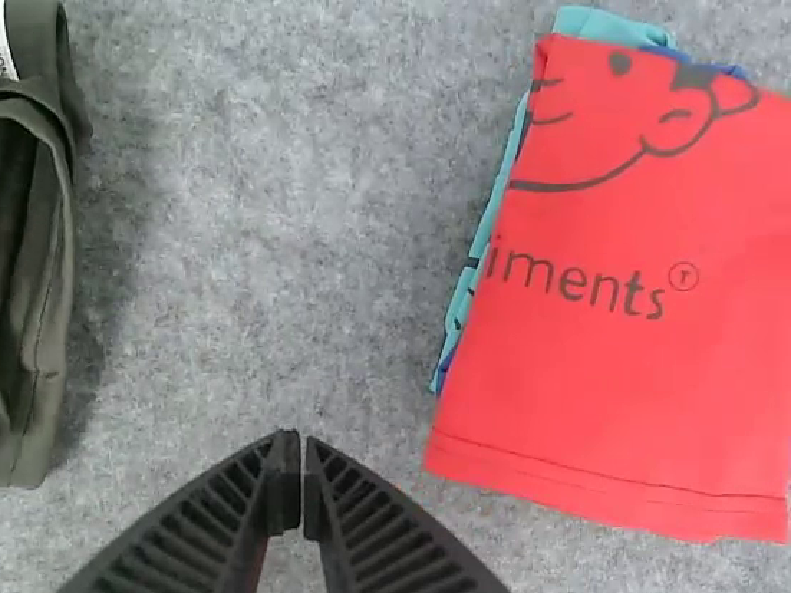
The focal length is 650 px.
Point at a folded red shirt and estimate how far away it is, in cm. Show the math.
Pixel: (605, 287)
Edges: (595, 521), (704, 64)
Span in the image = sqrt((704 - 595)**2 + (521 - 64)**2) = 470 px
Actual span ~ 17.4 cm
Depth = focal length * actual span / span in the image = 650 * 17.4 / 470 = 24.1 cm
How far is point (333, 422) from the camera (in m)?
0.284
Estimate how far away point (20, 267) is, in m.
0.247
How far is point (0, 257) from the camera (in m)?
0.245
